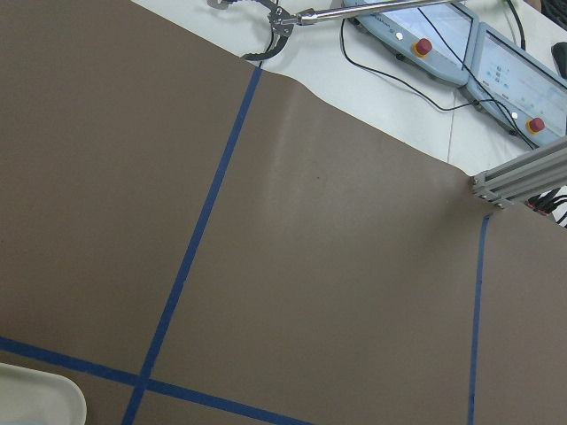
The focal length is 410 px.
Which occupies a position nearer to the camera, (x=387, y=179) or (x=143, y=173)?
(x=143, y=173)

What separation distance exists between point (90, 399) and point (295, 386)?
201mm

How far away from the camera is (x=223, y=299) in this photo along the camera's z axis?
440 millimetres

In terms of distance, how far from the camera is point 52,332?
1.220ft

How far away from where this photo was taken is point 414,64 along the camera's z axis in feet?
2.690

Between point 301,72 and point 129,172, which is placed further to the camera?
point 301,72

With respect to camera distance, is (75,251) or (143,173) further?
(143,173)

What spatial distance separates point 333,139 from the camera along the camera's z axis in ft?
1.832

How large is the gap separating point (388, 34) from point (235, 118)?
0.429 meters

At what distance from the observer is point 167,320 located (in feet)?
1.354

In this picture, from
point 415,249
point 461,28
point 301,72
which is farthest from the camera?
point 461,28

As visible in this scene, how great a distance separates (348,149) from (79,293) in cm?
37.0

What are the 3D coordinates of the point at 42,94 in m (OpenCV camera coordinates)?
(-0.252, -0.126, 0.427)

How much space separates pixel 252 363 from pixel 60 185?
0.872 ft

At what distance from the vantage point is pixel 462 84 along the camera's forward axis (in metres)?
0.825

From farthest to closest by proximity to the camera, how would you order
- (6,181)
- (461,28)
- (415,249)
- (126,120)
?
(461,28), (415,249), (126,120), (6,181)

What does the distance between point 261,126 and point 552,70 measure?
2.937 ft

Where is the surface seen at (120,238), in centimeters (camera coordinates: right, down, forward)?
(-16.5, 2.4, 41.7)

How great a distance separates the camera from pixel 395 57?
2.648 ft

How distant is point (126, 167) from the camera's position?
44.0 centimetres

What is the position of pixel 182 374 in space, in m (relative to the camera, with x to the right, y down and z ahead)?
(-0.100, 0.157, 0.404)

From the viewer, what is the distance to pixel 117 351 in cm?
38.8

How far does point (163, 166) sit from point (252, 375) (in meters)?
0.244
